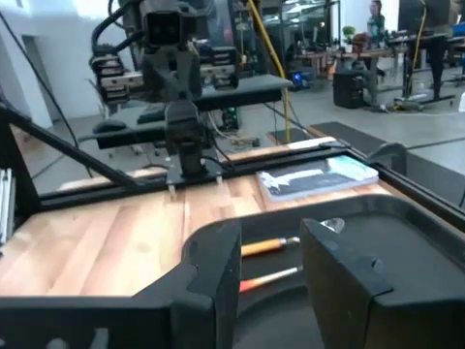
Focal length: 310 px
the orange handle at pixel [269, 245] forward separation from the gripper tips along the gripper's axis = 0.292 m
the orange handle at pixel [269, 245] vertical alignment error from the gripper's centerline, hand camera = down by 0.197 m
